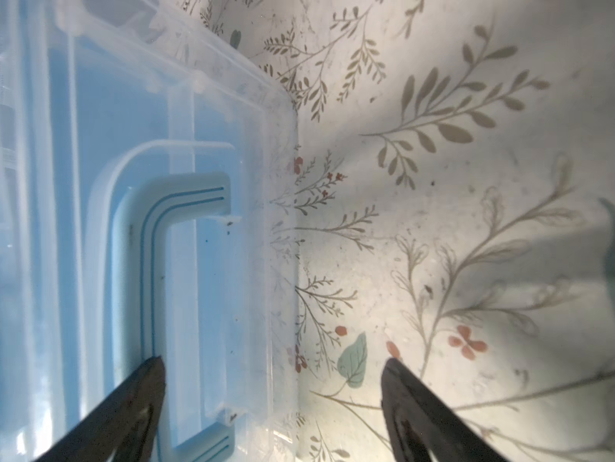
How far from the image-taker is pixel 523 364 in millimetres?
104

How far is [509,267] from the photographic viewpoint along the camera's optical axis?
0.105 metres

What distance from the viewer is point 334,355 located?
0.162m

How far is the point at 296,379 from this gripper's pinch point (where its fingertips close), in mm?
104

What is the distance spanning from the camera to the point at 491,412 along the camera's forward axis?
11.1cm

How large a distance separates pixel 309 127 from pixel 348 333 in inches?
4.71

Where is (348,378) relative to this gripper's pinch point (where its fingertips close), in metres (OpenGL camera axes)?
(0.037, -0.031, -0.061)

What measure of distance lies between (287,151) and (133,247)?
0.122 m

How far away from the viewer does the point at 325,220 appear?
0.161m

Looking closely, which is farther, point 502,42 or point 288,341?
point 288,341

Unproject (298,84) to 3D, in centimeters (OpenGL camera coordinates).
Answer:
(-0.7, 9.1, -17.1)

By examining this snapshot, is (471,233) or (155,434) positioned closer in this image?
(155,434)

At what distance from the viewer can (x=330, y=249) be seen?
0.160 meters

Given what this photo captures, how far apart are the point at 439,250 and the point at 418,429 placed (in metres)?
0.065

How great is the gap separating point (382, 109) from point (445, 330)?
0.326 ft

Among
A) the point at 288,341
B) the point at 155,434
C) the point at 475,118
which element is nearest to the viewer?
the point at 155,434

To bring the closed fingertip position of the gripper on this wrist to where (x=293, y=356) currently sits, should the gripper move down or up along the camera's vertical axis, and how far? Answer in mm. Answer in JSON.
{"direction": "down", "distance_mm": 35}

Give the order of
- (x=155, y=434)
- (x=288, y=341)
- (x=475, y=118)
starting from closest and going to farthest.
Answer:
(x=155, y=434) < (x=475, y=118) < (x=288, y=341)

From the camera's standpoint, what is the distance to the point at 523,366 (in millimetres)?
104

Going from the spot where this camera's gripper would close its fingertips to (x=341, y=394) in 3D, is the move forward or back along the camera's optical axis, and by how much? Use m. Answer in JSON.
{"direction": "forward", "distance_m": 0.065}

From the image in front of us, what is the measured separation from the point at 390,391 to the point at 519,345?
4.9 cm

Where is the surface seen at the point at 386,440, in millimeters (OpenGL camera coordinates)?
(39, -100, -141)

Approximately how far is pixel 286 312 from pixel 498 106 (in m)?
0.151

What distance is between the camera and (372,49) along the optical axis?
13.5cm

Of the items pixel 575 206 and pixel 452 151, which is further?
pixel 452 151

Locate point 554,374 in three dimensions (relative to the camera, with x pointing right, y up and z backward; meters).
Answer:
(0.081, -0.044, -0.099)

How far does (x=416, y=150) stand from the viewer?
0.407 feet
